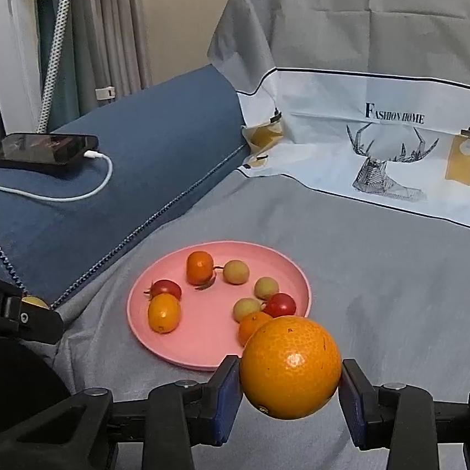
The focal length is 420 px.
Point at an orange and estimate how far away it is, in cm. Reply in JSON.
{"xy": [290, 367], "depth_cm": 11.9}
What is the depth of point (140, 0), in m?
0.936
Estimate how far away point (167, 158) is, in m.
0.546
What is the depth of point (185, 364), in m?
0.369
